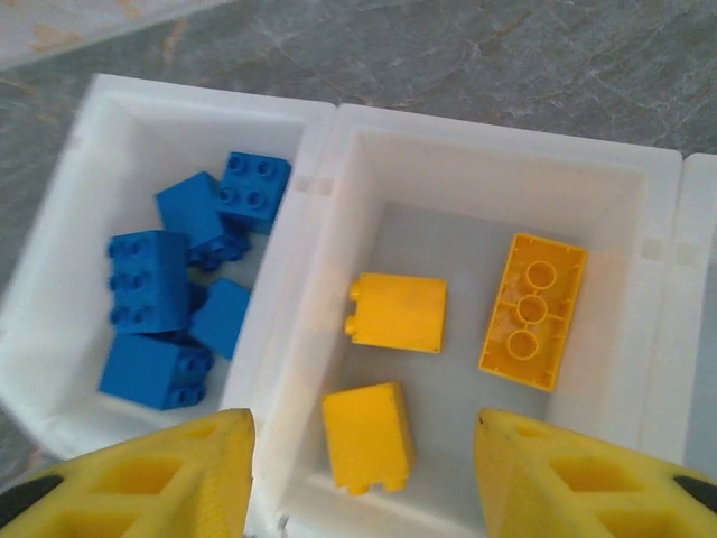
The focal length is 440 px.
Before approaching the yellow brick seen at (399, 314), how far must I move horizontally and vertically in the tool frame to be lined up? 1.6 centimetres to the right and 3.2 centimetres down.
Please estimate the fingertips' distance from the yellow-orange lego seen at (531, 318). Approximately 12.2 centimetres.
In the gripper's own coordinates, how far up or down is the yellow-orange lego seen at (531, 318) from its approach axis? 3.2 centimetres down.
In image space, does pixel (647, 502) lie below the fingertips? Yes.
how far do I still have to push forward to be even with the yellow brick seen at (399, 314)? Approximately 9.6 centimetres.
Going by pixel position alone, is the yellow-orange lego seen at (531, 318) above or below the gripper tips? Above.
